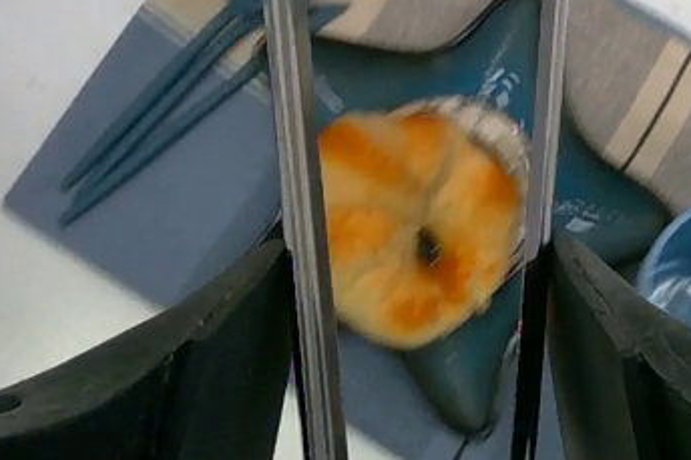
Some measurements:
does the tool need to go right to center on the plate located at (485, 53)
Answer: Yes
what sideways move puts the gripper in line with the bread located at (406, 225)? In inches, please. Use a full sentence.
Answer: The left/right gap between the gripper fingers and the bread located at (406, 225) measures 0.5 in to the left.
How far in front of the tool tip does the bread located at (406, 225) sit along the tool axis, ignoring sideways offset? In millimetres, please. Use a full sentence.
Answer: Looking down the gripper's axis, the fingertips are behind the bread located at (406, 225) by 122 mm.
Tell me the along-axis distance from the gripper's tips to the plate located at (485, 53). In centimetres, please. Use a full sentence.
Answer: The axial distance from the jaws to the plate located at (485, 53) is 21.4 cm.
